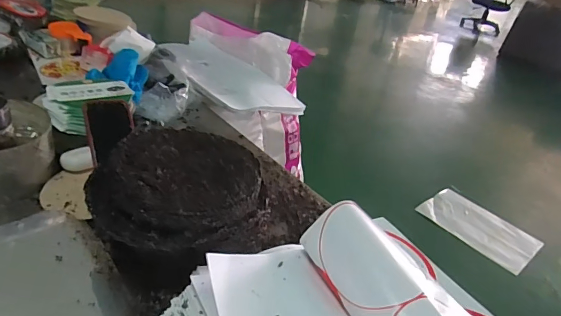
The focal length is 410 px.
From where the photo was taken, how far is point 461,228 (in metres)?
1.810

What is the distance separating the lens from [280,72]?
4.278ft

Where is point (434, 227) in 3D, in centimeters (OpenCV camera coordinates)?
(70.9, 32.1, 190.3)

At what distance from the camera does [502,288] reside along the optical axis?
1.626m

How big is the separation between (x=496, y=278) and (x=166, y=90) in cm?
147.3

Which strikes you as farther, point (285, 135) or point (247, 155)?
point (285, 135)

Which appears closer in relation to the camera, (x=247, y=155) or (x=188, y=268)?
(x=188, y=268)

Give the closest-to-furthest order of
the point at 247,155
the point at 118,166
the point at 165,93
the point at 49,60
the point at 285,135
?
the point at 118,166
the point at 247,155
the point at 165,93
the point at 49,60
the point at 285,135

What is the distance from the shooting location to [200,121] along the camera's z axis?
3.215ft

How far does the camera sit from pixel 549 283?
1.597 m

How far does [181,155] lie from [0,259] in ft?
0.870

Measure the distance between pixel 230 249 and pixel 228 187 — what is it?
84mm

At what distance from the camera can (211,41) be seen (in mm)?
1422

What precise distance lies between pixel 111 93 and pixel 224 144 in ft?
0.991

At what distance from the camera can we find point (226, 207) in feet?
1.693

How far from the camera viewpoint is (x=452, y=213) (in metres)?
1.884

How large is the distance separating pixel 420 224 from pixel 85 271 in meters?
1.708

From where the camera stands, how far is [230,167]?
1.949 ft

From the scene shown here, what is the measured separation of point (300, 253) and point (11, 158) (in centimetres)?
45.1

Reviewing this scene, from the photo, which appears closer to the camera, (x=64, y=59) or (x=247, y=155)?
(x=247, y=155)

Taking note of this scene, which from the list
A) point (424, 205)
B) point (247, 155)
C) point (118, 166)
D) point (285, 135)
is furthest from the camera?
point (424, 205)

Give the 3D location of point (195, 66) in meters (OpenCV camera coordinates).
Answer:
(-0.237, -0.256, 1.144)

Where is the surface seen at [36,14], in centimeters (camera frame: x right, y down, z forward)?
(-75.0, -43.9, 124.7)
